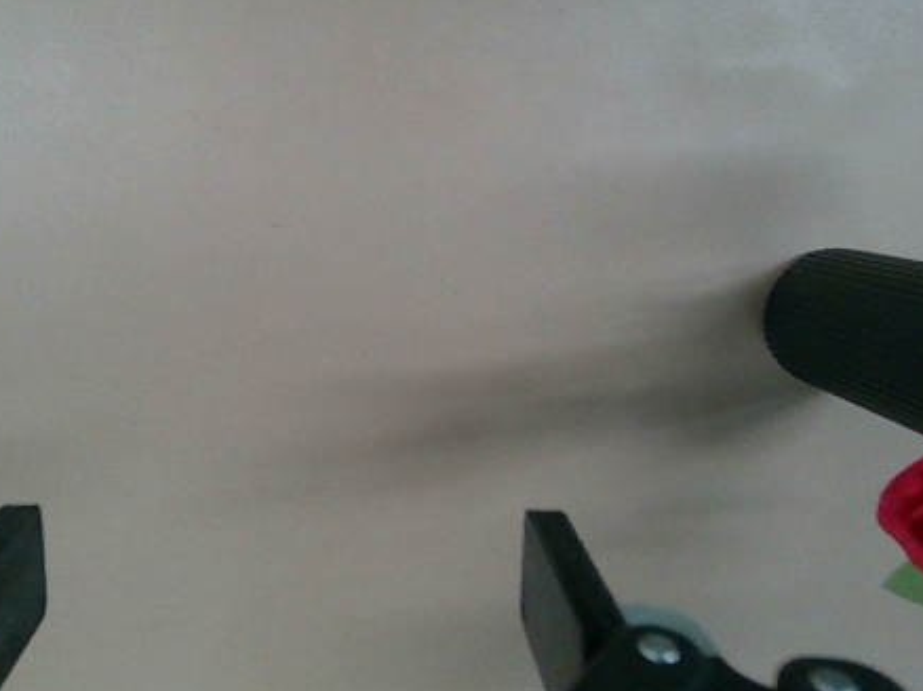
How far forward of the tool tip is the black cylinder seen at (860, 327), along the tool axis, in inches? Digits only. 11.6
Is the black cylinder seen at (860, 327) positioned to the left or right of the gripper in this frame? right
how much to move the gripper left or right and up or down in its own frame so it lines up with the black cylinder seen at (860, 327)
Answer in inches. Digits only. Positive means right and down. 12.1, 1.2
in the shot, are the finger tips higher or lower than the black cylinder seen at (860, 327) lower
